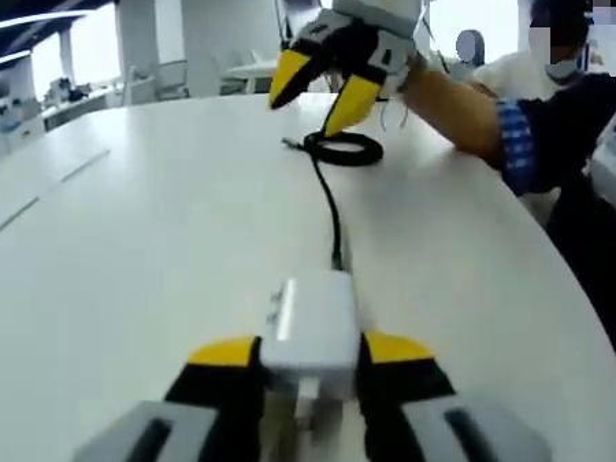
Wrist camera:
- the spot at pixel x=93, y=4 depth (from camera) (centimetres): 315.9
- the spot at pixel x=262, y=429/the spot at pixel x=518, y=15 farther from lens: spot at pixel x=518, y=15
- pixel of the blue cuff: x=515, y=137
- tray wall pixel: not in view
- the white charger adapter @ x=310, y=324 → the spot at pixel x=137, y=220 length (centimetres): 19.8
